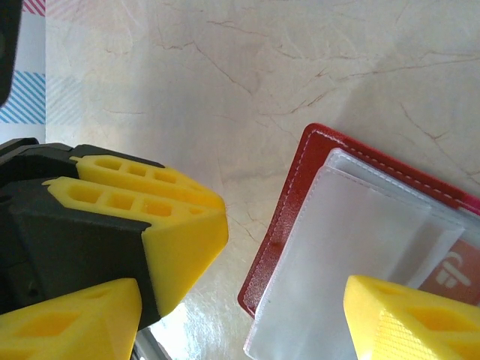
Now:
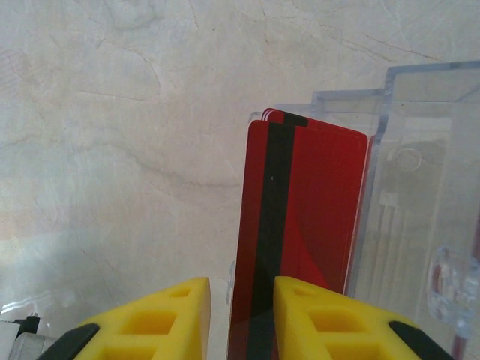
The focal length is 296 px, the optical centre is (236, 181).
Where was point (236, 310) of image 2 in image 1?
moved
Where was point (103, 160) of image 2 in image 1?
out of view
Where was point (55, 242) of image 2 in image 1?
[135, 79]
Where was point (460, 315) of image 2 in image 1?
out of view
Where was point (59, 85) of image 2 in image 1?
out of view
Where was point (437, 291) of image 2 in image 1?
out of view
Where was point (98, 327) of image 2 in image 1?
on the gripper
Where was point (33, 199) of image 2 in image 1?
[104, 50]
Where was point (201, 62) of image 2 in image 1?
out of view
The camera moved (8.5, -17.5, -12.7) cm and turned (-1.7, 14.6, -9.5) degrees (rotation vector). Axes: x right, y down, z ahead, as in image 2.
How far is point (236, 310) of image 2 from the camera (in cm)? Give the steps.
Match in image 1: it moved, so can't triangulate
Estimated depth ≈ 9.6 cm
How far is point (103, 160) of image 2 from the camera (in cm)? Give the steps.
Match in image 1: out of view, so can't triangulate
Estimated depth ≈ 28.2 cm
